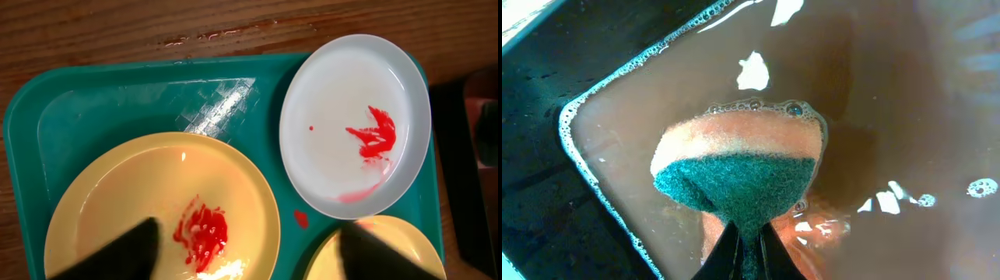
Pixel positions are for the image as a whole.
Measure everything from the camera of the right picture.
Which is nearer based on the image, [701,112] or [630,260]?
[701,112]

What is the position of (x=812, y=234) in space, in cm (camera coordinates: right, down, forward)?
(2.4, 3.6, 9.6)

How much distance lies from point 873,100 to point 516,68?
0.10 metres

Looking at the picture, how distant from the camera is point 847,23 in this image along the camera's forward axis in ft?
0.24

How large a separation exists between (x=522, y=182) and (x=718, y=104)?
7.6 centimetres

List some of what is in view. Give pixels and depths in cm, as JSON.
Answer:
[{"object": "green-and-orange sponge", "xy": [739, 168], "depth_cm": 8.0}]

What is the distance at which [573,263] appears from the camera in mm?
96

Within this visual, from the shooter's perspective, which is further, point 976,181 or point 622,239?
point 622,239

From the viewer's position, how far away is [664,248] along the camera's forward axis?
0.12 meters

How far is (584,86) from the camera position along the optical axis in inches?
3.63

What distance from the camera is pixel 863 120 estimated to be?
81mm

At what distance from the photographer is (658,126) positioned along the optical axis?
96 mm

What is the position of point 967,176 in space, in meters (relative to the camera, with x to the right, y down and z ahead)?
(0.070, 0.012, 0.079)

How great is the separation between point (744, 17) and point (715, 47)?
13mm

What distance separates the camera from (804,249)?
0.320ft

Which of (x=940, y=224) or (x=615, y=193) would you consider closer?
(x=940, y=224)

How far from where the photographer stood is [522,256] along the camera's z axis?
85 mm

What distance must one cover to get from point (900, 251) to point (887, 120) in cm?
5.1
